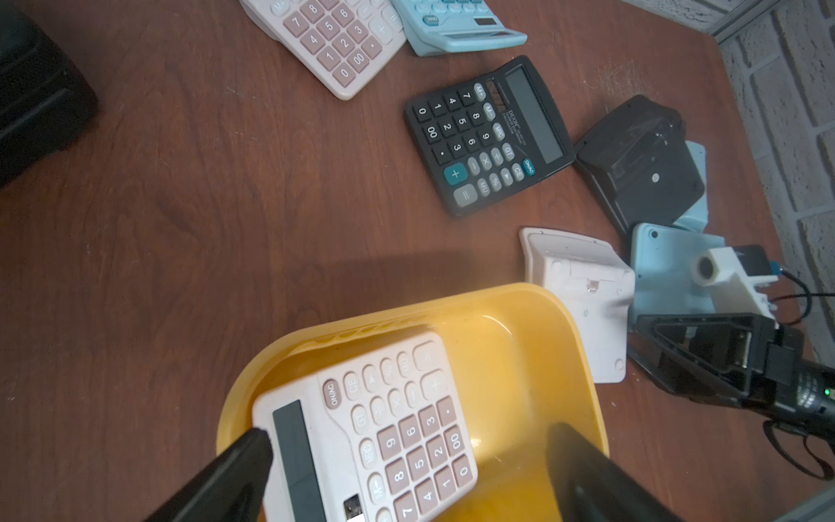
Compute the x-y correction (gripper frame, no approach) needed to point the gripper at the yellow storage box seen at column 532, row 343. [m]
right: 0.105, down: 0.080
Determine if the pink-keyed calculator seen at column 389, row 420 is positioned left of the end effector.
Yes
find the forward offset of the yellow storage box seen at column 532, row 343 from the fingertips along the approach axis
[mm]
136
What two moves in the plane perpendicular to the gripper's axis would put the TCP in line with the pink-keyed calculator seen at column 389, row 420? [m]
left: 0.014, down: 0.081
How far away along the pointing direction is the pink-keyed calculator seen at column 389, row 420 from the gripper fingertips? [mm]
67
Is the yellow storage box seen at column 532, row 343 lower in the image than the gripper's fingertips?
No
